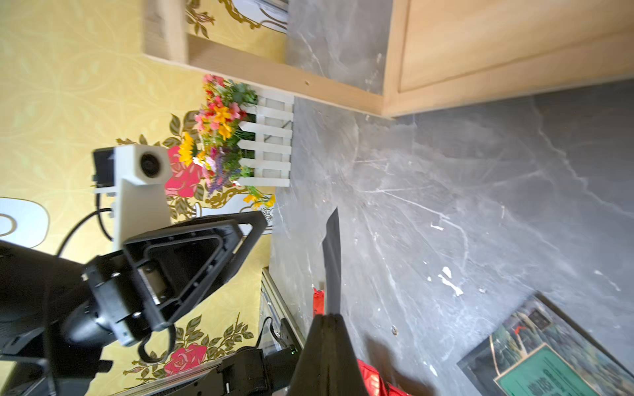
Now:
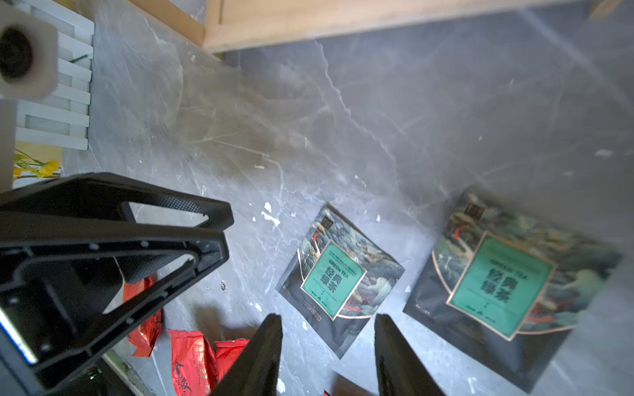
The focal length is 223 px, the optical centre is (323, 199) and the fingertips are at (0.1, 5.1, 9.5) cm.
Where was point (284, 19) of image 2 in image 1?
[479, 80]
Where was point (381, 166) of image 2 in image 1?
out of view
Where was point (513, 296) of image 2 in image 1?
out of view
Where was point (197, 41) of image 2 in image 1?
[374, 110]
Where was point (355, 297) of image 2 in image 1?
out of view
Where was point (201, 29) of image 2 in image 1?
[378, 98]
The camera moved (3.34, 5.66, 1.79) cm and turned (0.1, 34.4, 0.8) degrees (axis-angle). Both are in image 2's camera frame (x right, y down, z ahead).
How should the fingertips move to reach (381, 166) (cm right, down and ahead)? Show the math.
In image 1: out of view, so can't triangulate
Depth ≈ 17.4 cm
Right of the camera ≈ 4.6 cm
Down from the camera ≈ -2.3 cm
From the fingertips = (right, down, depth) − fingertips = (4.6, -2.3, 17.4) − (0.1, 5.1, 9.5) = (4.5, -7.4, 7.9) cm
If I closed now, would that point be between the fingertips? no
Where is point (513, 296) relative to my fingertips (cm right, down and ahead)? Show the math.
In image 1: out of view, so can't triangulate
Depth ≈ 13.7 cm
Right of the camera ≈ 11.7 cm
Down from the camera ≈ 5.6 cm
From the fingertips = (right, down, depth) − fingertips = (11.7, 5.6, 13.7) − (0.1, 5.1, 9.5) = (11.6, 0.5, 4.2) cm
If I closed now, would that point be between the fingertips? no
